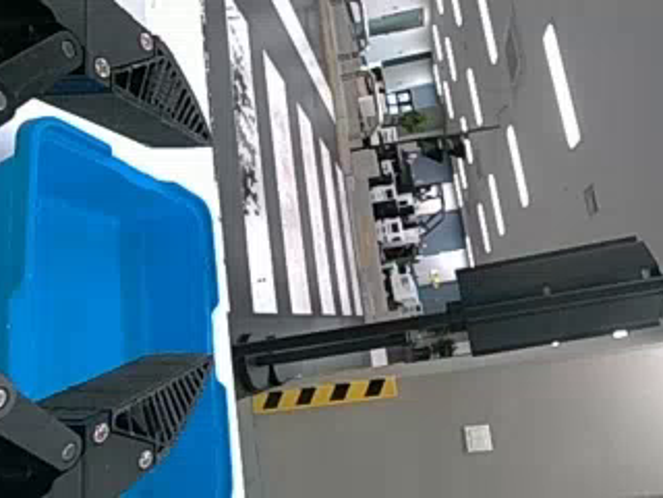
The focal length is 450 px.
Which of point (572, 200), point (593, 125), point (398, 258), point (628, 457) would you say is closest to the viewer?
point (628, 457)

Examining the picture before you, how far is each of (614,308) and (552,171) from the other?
395.5 centimetres

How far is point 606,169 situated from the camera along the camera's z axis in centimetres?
370.8

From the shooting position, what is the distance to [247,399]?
96.04 inches

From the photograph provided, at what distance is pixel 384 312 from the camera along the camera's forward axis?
291.57 inches

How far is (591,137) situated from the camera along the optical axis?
388.3cm

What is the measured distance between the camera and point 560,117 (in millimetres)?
4487

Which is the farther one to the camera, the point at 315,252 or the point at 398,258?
the point at 398,258

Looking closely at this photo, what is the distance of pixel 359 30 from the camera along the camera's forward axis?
770.2 centimetres

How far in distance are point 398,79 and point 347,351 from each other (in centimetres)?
652.4

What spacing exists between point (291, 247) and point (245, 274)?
99.6cm

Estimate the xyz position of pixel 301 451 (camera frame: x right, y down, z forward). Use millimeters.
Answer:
(-156, 1077, 2414)

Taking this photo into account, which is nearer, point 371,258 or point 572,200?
point 572,200

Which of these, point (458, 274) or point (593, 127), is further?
point (593, 127)

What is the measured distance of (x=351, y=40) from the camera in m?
7.630

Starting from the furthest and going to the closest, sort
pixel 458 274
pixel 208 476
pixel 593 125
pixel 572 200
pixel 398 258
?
pixel 398 258, pixel 572 200, pixel 593 125, pixel 458 274, pixel 208 476

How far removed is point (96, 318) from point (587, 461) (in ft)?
7.895

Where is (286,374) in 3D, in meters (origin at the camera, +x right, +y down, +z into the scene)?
(-0.290, 0.836, 3.033)

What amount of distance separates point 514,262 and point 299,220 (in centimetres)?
256.7

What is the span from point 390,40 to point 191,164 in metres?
8.149

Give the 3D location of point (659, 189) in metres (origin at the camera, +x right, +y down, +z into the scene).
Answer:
(2.284, -0.412, 2.934)

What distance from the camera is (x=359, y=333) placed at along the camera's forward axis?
169.9cm

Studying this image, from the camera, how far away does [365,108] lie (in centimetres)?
766.5
